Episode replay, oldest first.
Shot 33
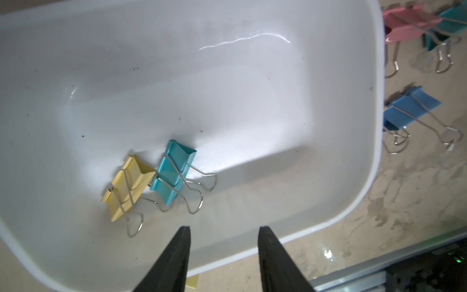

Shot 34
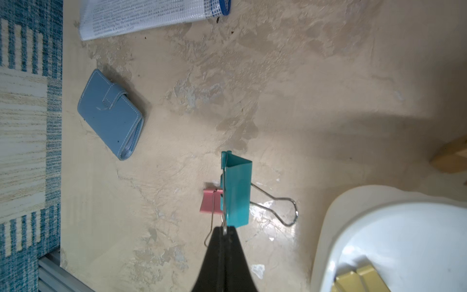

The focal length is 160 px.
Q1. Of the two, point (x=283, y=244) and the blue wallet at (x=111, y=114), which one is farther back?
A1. The blue wallet at (x=111, y=114).

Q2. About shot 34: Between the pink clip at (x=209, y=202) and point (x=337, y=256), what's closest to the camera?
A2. Point (x=337, y=256).

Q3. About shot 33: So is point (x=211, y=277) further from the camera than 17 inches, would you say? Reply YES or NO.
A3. NO.

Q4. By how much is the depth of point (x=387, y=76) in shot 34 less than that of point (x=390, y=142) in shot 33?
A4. 2.3 inches.

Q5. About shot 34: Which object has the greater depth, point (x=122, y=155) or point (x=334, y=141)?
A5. Point (x=122, y=155).

